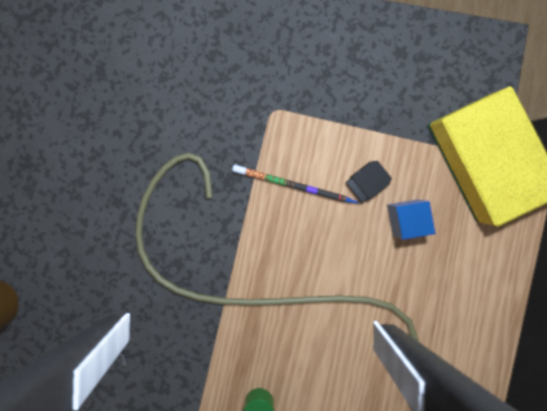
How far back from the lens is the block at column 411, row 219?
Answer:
37.6 centimeters
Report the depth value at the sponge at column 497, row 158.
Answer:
36.7 centimeters
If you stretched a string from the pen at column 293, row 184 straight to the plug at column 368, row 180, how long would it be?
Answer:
7.7 centimeters
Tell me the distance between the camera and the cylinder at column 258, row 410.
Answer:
39.8 centimeters
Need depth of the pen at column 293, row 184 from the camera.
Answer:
39.7 centimeters
